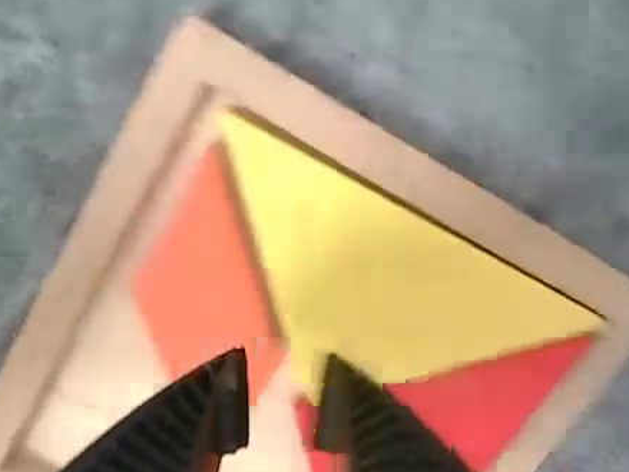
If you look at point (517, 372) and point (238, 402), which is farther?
point (517, 372)

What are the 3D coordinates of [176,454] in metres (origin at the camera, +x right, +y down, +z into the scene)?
(-0.021, 0.033, 0.096)

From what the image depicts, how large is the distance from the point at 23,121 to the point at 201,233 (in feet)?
0.144

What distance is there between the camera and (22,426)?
151 millimetres

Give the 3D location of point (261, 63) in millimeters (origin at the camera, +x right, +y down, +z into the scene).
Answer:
(-10, -34, 129)

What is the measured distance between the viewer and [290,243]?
139mm

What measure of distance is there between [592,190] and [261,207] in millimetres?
72

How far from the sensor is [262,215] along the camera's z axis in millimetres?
138

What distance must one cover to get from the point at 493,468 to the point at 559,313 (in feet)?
0.137

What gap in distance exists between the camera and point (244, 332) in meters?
0.148

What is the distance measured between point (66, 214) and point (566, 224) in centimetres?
11.0

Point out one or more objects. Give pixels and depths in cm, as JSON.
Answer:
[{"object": "red triangle", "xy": [483, 405], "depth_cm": 14.9}, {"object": "yellow triangle", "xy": [386, 270], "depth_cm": 14.0}]

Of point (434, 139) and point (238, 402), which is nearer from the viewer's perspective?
point (238, 402)

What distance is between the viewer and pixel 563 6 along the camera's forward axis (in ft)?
0.437

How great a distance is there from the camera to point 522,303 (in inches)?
5.62

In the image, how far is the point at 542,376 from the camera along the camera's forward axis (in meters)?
0.148

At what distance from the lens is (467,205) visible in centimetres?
13.8
